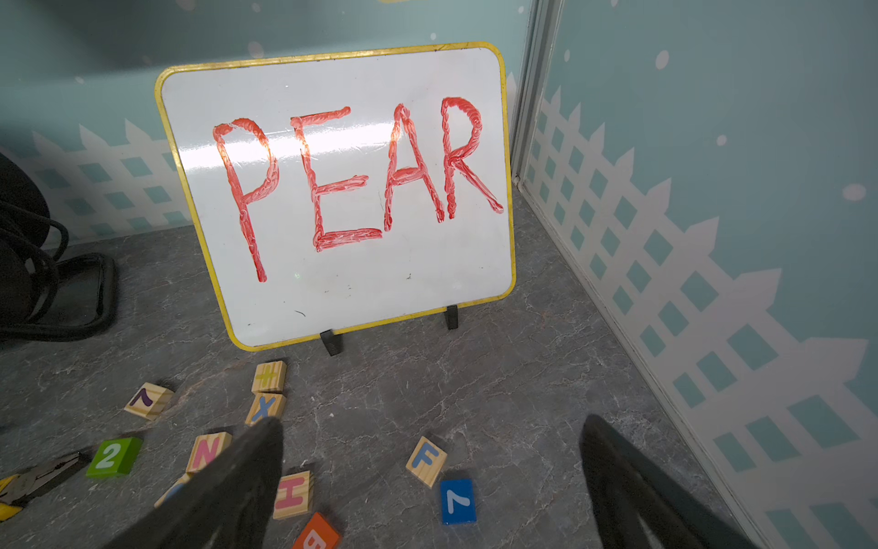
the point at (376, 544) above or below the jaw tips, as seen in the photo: below
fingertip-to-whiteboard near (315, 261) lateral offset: 137 mm left
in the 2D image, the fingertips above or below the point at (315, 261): below
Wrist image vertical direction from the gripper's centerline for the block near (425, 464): down
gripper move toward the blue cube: 20 mm right, 209 mm down and 104 mm forward
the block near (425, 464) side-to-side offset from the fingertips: 8 mm left
